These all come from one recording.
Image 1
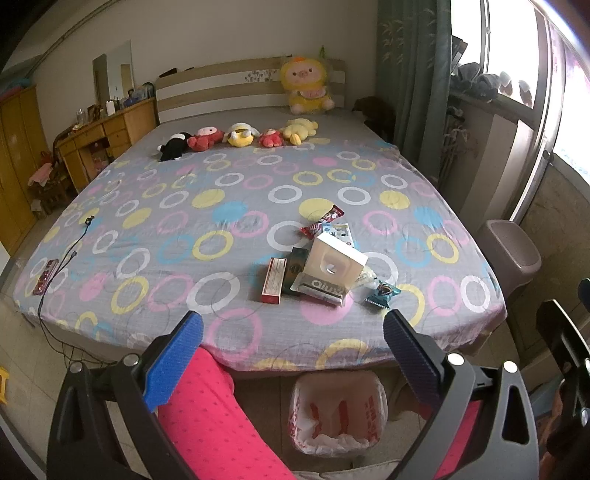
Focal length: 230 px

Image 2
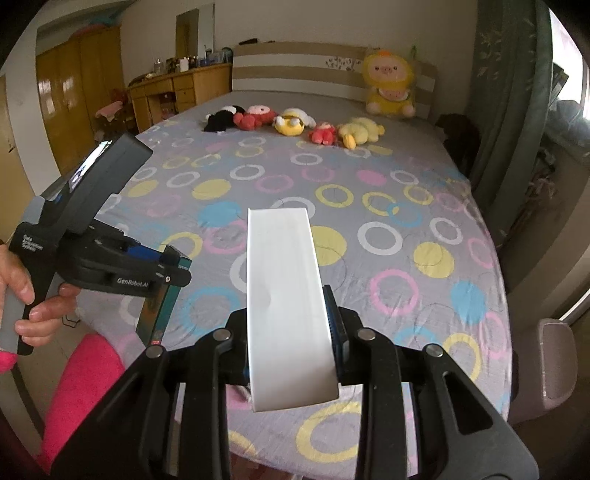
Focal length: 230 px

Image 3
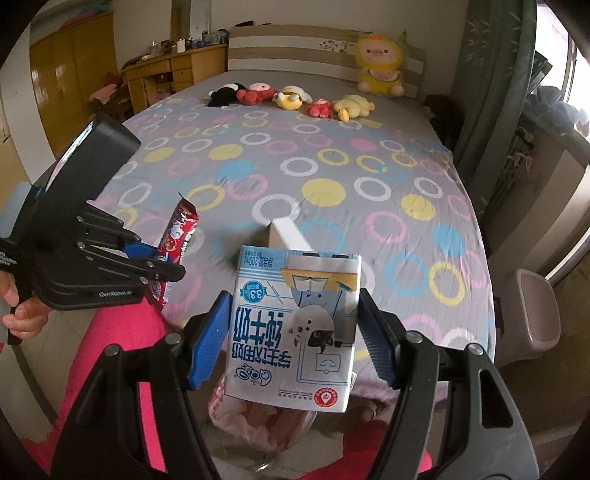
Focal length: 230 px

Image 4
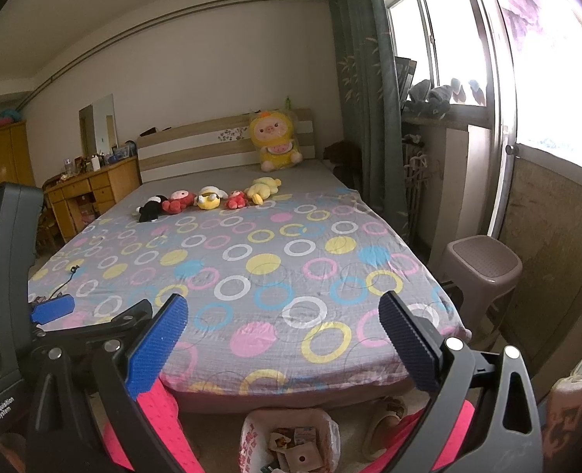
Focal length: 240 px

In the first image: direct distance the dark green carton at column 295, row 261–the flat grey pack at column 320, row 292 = 9.9 cm
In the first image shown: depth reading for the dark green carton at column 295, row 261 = 48.0 cm
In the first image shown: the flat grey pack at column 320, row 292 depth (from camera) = 41.3 cm
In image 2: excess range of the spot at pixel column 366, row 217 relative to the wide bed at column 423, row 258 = 9.4 cm
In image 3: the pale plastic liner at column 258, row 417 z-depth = 52.4 cm
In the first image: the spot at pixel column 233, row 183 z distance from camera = 75.5 cm
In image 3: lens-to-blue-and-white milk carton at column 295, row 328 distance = 10.0 cm
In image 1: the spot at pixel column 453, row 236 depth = 55.0 cm
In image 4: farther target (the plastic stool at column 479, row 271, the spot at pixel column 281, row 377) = the plastic stool at column 479, row 271
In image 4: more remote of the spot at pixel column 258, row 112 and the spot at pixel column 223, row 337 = the spot at pixel column 258, row 112
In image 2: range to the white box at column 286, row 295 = 8.2 cm
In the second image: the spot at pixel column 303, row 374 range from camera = 6.7 cm
